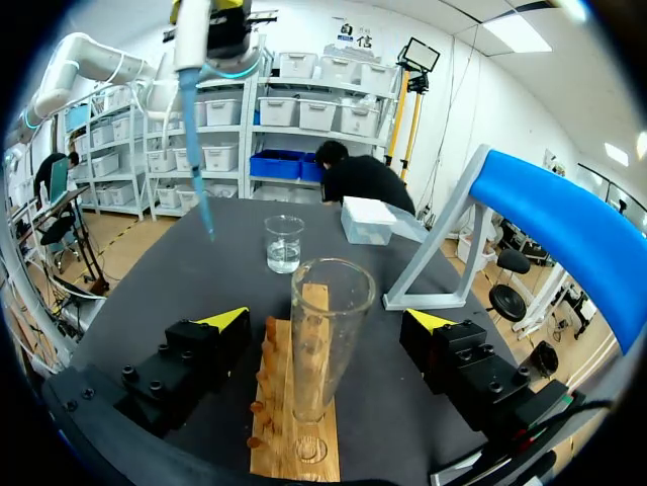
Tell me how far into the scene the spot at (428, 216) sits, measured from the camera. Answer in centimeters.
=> 246
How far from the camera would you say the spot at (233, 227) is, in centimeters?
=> 47
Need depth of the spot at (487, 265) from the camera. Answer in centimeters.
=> 195
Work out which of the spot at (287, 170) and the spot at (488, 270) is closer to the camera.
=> spot at (287, 170)
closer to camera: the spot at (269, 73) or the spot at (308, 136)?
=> spot at (269, 73)
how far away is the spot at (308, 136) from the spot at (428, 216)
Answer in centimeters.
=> 170
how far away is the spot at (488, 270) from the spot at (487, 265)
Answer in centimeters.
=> 10
